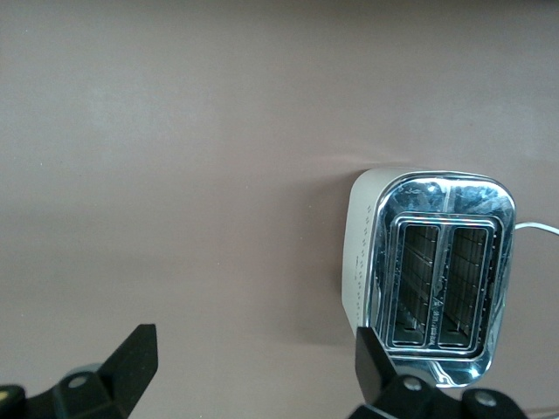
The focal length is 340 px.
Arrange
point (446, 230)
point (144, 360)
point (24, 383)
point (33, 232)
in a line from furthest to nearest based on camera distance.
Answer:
point (24, 383)
point (33, 232)
point (446, 230)
point (144, 360)

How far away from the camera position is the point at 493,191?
0.35 metres

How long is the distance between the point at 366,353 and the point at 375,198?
0.864ft

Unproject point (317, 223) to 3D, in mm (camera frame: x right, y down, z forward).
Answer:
(57, 19, 545)

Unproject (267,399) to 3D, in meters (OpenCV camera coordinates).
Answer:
(-0.025, 0.334, 0.595)

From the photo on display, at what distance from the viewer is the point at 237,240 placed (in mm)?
550

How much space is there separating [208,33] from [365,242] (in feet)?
1.25

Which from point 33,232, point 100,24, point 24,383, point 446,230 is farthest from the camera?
point 24,383

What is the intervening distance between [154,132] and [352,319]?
40.3 centimetres

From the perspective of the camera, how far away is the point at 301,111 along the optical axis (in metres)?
0.52

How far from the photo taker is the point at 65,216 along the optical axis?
546mm

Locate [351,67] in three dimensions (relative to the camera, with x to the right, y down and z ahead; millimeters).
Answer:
(105, -216, 508)

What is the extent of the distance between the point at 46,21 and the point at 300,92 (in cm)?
39.3

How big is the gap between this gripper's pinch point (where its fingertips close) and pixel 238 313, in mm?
426

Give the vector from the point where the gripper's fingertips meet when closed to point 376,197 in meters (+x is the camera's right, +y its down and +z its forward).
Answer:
(0.115, -0.074, 0.210)

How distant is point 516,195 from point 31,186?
2.560 ft

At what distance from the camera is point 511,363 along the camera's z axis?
58.1 centimetres

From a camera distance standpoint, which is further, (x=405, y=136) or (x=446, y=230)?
(x=405, y=136)

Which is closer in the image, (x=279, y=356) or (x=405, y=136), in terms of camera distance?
(x=405, y=136)

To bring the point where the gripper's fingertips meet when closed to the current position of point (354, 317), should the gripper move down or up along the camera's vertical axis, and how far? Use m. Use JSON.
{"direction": "down", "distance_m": 0.076}

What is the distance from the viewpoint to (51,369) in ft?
1.93

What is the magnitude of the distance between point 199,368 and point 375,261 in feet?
1.30

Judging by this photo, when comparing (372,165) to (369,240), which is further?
(372,165)

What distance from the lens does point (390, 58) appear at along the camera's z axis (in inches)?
19.91

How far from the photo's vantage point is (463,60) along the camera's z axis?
506mm

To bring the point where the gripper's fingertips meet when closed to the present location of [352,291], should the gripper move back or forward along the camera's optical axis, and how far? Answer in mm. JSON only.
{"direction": "forward", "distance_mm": 285}

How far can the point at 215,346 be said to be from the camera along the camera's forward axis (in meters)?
0.58
